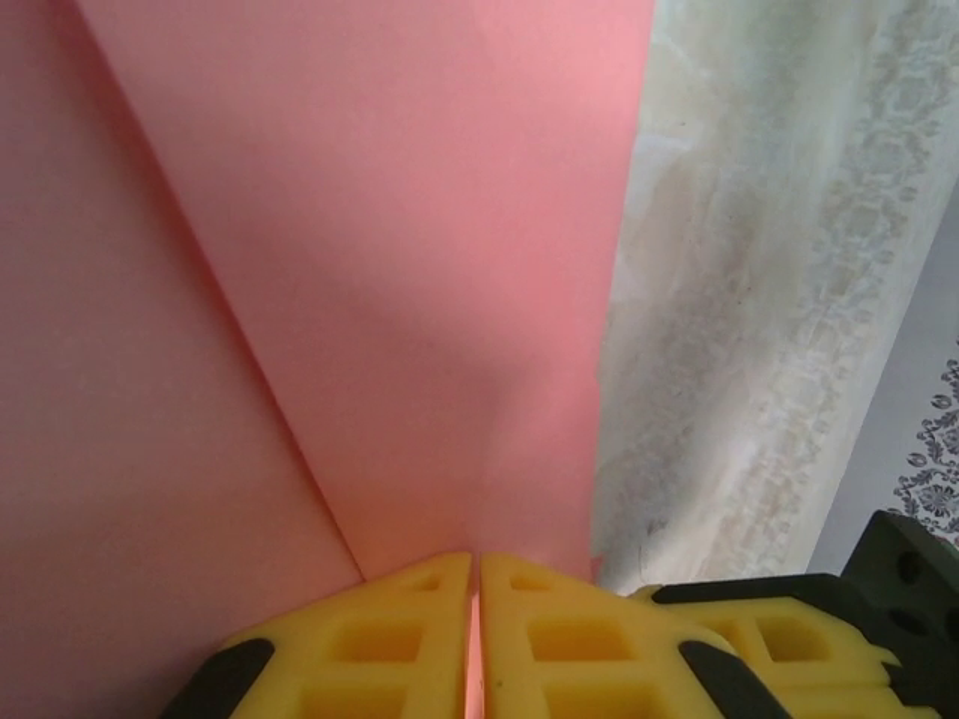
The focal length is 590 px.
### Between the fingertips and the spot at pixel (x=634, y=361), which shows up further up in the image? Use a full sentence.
The spot at pixel (x=634, y=361) is further up in the image.

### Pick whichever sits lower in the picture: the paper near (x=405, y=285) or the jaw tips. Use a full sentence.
In the picture, the jaw tips appear lower than the paper near (x=405, y=285).

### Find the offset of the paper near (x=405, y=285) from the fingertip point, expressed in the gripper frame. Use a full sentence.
The move that takes the tool tip to the paper near (x=405, y=285), in its own frame, is 0.8 cm left, 5.1 cm up and 0.5 cm back.

